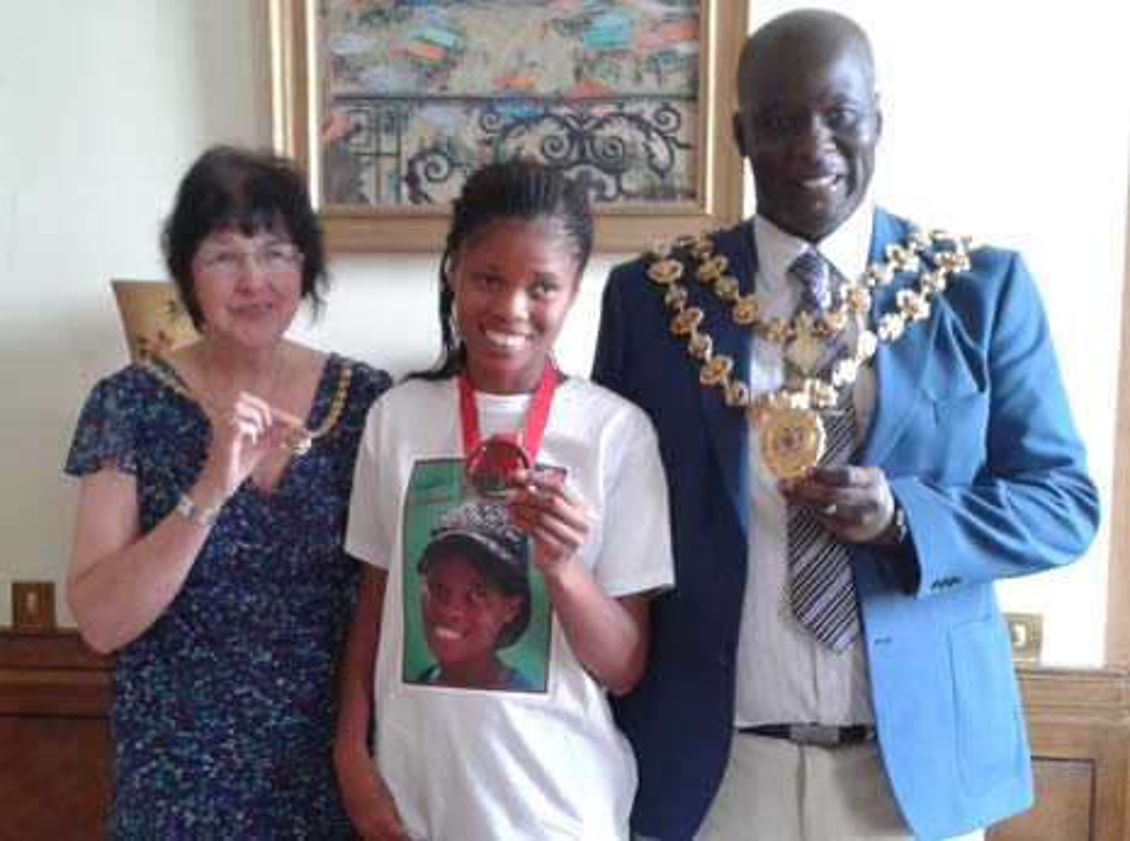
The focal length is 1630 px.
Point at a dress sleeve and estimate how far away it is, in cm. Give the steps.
Location: (103, 431)
Edge pixels: (93, 472), (117, 377)
Apparent size = sqrt((117 - 93)^2 + (472 - 377)^2) = 98 px
Physical size: about 11.2 cm
Depth = focal length * physical size / apparent size = 1630 * 11.2 / 98 = 186.3 cm
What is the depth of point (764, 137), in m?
1.743
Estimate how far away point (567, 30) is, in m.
2.500
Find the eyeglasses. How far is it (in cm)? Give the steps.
Location: (261, 258)
Edge pixels: (200, 266), (304, 256)
Apparent size = sqrt((304 - 200)^2 + (266 - 256)^2) = 104 px
Physical size: about 12.1 cm
Depth = focal length * physical size / apparent size = 1630 * 12.1 / 104 = 189.6 cm
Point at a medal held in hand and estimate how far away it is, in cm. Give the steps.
Location: (501, 446)
Edge pixels: (475, 494), (547, 365)
Apparent size = sqrt((547 - 475)^2 + (494 - 365)^2) = 148 px
Physical size: about 14.9 cm
Depth = focal length * physical size / apparent size = 1630 * 14.9 / 148 = 164.1 cm
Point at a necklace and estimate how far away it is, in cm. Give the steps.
Location: (803, 336)
Edge pixels: (698, 373), (968, 268)
Apparent size = sqrt((968 - 698)^2 + (373 - 268)^2) = 290 px
Physical size: about 31.1 cm
Depth = focal length * physical size / apparent size = 1630 * 31.1 / 290 = 174.8 cm
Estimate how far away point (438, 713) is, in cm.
168.8
